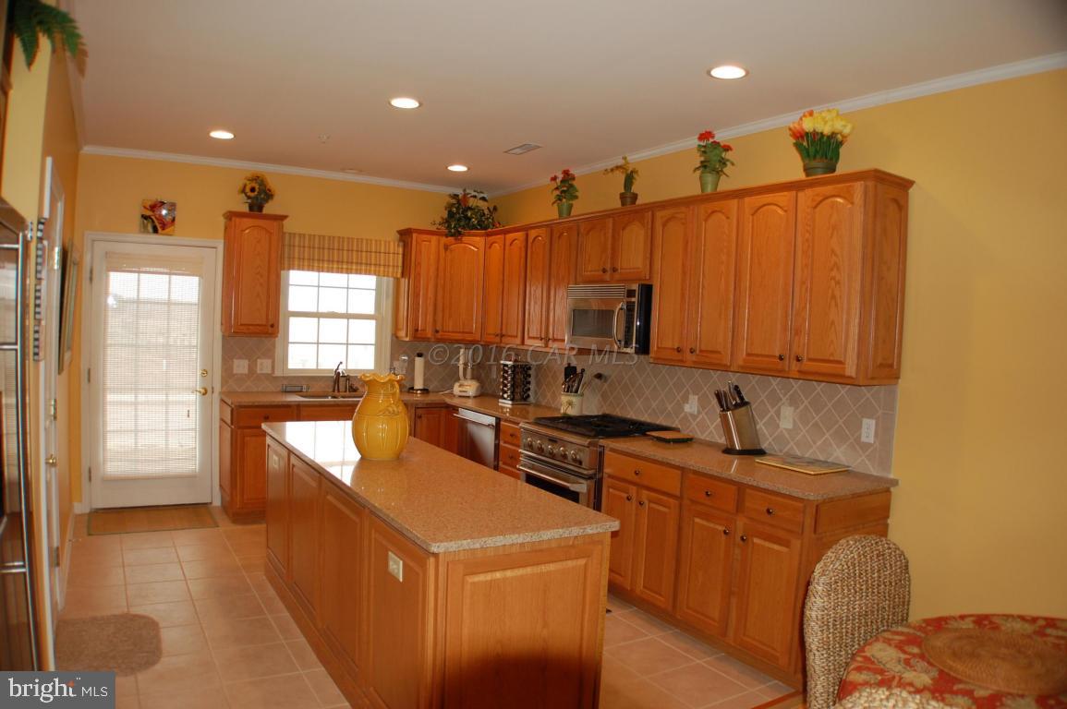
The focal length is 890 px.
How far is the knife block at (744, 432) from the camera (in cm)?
458.0
